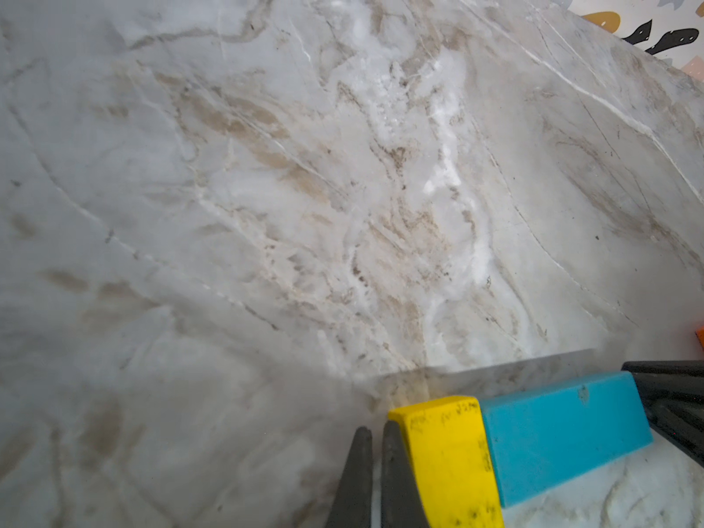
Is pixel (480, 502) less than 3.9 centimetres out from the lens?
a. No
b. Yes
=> a
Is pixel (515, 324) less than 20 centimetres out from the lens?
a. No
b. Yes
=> b
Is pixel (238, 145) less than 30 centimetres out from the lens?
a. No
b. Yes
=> b
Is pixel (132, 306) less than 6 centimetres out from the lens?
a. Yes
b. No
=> b
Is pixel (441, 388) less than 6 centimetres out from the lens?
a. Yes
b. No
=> b
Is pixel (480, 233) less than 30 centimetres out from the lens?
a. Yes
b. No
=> a
